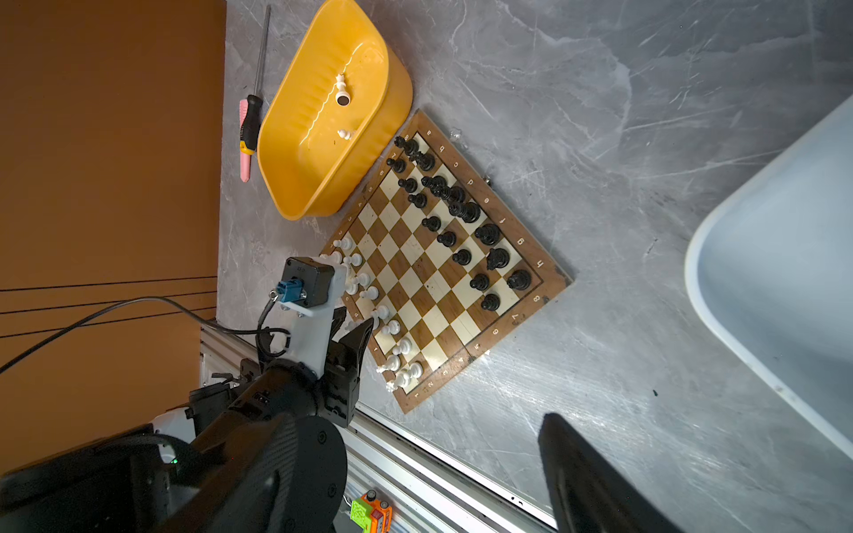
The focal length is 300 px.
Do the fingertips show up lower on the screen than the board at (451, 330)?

yes

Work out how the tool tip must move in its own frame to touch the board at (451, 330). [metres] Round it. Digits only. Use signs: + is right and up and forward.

[+0.04, -0.12, +0.19]

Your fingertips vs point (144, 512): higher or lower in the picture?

higher

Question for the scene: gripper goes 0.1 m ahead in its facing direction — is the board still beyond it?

yes

